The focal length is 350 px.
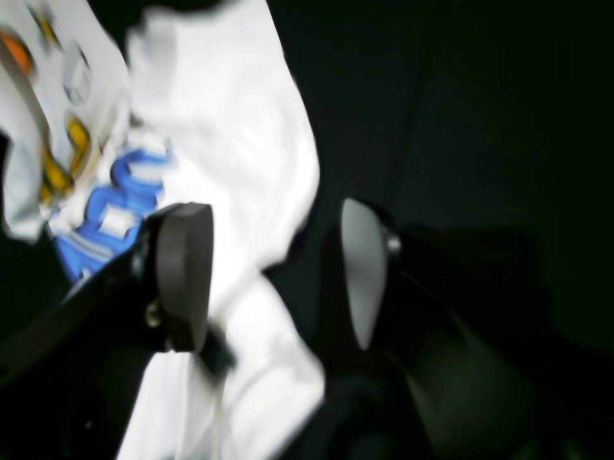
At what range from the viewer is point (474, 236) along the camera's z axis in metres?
0.200

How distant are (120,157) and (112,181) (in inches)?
0.86

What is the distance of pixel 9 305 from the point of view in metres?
0.274

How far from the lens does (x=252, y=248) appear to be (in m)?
0.220

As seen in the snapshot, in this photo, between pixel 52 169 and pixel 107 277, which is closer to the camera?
pixel 107 277

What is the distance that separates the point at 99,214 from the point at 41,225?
0.235 feet

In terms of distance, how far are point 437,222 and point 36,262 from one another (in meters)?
0.317

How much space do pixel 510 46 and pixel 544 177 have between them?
0.095m

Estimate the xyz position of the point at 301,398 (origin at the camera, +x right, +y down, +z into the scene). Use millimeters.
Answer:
(-3, 89, 185)

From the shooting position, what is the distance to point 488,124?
22.1cm

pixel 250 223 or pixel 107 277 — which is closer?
pixel 107 277

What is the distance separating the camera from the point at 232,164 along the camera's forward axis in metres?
0.248

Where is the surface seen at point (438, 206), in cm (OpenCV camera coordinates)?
(7.4, -1.3, 20.9)

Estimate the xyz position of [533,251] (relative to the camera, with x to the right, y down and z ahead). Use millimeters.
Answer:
(115, 11, 191)

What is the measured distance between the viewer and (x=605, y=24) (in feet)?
0.750

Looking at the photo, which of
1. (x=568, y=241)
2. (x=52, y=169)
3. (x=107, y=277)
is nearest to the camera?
(x=107, y=277)

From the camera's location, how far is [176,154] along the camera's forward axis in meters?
0.267

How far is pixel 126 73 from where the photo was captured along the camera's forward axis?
0.956 feet

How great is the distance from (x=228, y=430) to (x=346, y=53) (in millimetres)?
261

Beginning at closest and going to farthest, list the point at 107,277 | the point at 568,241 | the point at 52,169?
the point at 107,277
the point at 568,241
the point at 52,169

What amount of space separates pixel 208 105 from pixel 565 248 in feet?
0.805

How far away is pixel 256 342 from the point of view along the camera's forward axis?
7.86 inches
